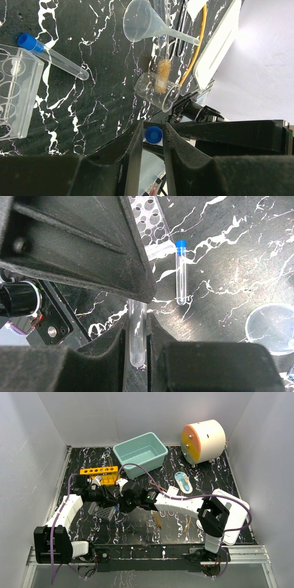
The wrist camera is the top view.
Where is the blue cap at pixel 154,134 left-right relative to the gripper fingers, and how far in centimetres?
right: 0.2 centimetres
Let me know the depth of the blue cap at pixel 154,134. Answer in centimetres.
about 13.4 centimetres
